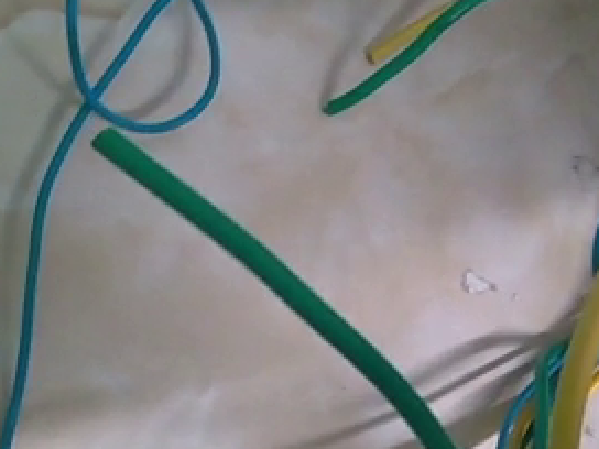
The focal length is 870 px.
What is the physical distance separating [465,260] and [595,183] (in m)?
0.05

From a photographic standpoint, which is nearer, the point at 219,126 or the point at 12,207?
the point at 12,207

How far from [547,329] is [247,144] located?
0.10m

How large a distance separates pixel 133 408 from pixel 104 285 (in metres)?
0.02

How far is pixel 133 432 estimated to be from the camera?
0.16 meters

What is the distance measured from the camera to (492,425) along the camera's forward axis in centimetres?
21.2

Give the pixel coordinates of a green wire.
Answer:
(291, 296)

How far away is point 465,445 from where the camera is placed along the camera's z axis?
207mm

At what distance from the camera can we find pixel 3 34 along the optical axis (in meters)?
0.15

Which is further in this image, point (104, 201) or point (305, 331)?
point (305, 331)

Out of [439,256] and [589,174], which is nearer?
[439,256]

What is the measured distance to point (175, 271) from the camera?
16.4 centimetres

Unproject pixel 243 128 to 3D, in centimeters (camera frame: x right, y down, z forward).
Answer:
(-1.1, -1.9, 17.5)

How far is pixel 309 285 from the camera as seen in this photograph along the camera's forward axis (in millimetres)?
182

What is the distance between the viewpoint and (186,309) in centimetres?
16.5

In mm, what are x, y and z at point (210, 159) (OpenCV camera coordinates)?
(-18, -13, 170)

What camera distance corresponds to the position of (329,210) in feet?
0.61
